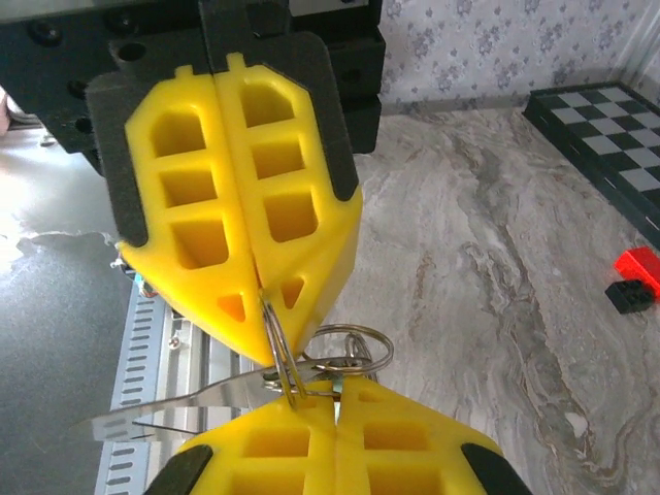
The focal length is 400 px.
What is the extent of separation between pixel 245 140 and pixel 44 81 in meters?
0.058

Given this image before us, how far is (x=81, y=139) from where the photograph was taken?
11.8 cm

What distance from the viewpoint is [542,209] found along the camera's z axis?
1.801ft

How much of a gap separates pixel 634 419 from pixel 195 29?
1.533 ft

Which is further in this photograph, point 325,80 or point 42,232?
point 42,232

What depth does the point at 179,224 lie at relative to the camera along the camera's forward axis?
0.265 ft

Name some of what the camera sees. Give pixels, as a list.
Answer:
- keyring [389,355]
- key [176,404]

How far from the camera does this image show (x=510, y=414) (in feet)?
1.215

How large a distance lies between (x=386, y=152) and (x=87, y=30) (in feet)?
1.845

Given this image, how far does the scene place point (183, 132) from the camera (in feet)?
0.289

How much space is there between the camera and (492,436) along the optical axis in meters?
0.357

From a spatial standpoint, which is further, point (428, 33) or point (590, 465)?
point (428, 33)

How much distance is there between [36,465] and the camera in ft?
1.101

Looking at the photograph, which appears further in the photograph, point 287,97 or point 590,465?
point 590,465

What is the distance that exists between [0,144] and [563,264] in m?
0.826

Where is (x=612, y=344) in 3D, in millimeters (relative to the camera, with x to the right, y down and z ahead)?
(294, 102, 418)

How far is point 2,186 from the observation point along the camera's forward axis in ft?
1.822

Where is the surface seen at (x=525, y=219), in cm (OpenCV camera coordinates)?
(26.0, -3.9, 53.6)
